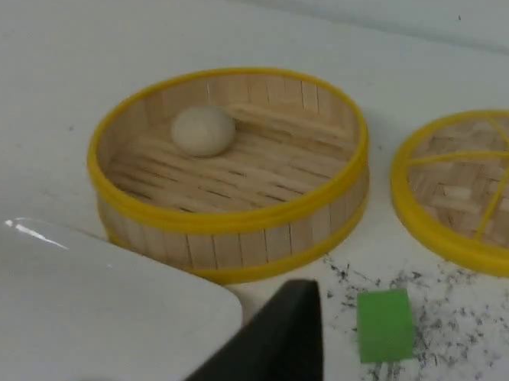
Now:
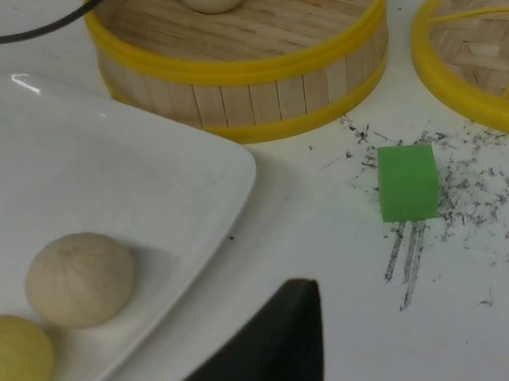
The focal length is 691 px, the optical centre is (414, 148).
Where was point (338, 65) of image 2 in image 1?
[322, 211]
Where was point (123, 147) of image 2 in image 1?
[117, 289]
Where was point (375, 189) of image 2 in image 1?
[354, 330]
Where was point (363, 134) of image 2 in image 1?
[344, 273]
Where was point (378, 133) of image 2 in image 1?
[358, 272]
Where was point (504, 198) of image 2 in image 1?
[474, 339]
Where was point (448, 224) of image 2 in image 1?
[421, 365]
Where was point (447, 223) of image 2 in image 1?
[421, 364]
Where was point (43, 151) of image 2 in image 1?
[42, 294]
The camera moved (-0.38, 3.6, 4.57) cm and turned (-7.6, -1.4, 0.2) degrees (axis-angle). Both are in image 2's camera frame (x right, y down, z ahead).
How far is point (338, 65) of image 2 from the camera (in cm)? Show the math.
Same point in image 1: (322, 211)
Lens distortion: small
With the camera's turn undone = (322, 211) rotated by (7.6, 1.4, -0.2) degrees = (339, 119)
Shift in y = 119 − 65 = 54 px
Pixels from centre = 119 − 148 = -29 px
Depth = (focal length × move down − pixels from centre × move ahead) ÷ shift = (691 × 3.6 − (-29) × 4.57) ÷ 54 = (2487.6 − (-132.53)) ÷ 54 = 2620.13 ÷ 54 = 48.5 cm
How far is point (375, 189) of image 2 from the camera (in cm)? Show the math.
Same point in image 1: (354, 330)
Lens distortion: small
With the camera's turn undone = (354, 330) rotated by (7.6, 1.4, -0.2) degrees = (373, 235)
Shift in y = 235 − 189 = 46 px
Pixels from centre = 235 − 148 = 87 px
Depth = (focal length × move down − pixels from centre × move ahead) ÷ shift = (691 × 3.6 − 87 × 4.57) ÷ 46 = (2487.6 − 397.59) ÷ 46 = 2090.01 ÷ 46 = 45.4 cm
